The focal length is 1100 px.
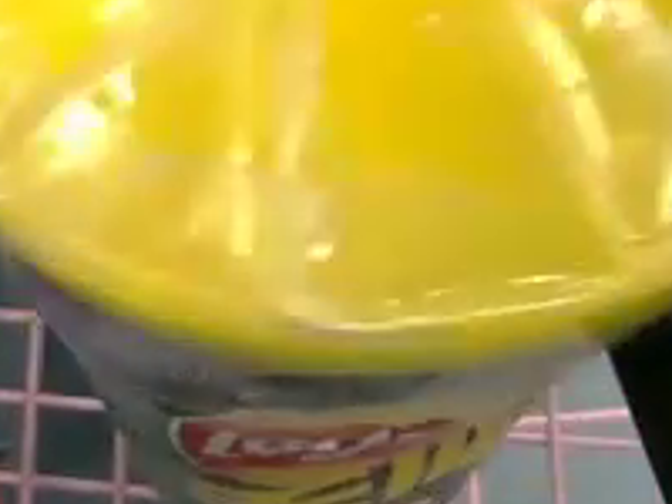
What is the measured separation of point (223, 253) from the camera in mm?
63

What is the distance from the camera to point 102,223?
0.207 feet

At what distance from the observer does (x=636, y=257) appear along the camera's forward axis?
0.069 meters

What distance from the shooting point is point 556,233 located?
0.226 ft

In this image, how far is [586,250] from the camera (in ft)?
0.227
